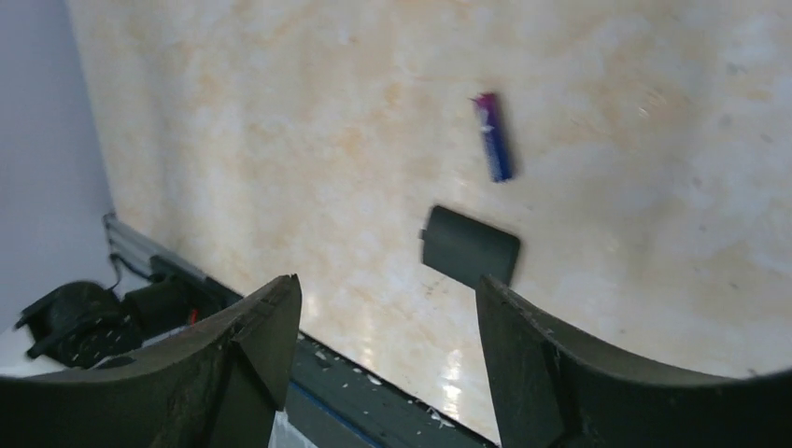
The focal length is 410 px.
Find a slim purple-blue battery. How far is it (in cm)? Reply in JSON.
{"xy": [487, 109], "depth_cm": 19.6}
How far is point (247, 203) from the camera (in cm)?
37.8
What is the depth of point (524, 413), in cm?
9.5
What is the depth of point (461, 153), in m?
0.220
